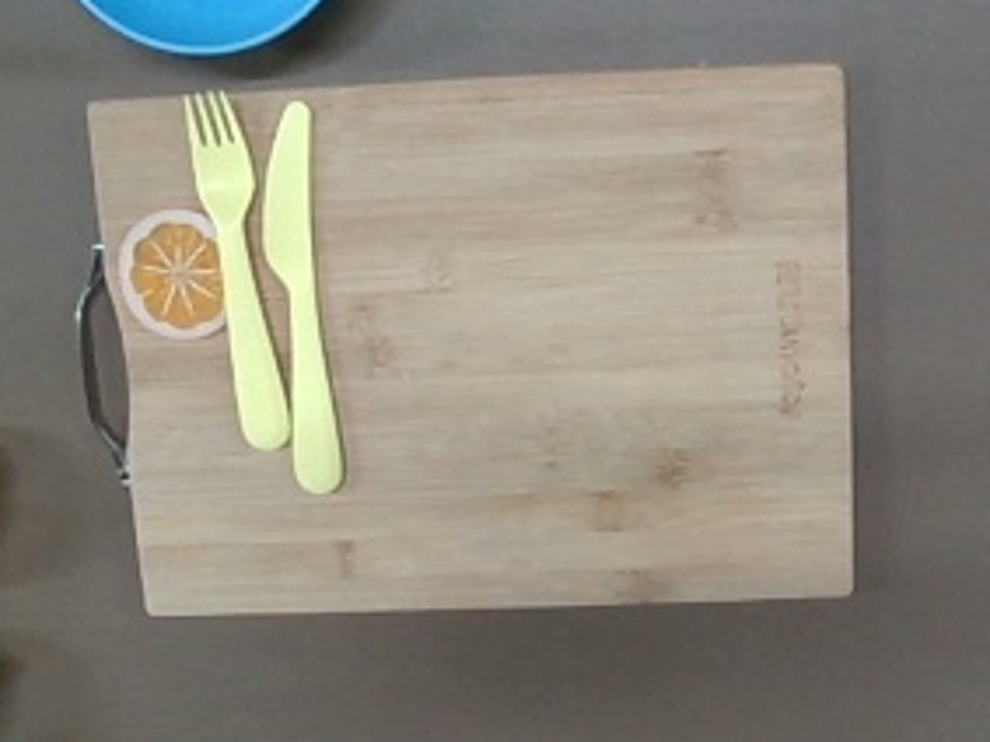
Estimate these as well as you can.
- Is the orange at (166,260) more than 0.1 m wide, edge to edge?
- no
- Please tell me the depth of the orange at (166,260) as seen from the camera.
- about 59.7 cm
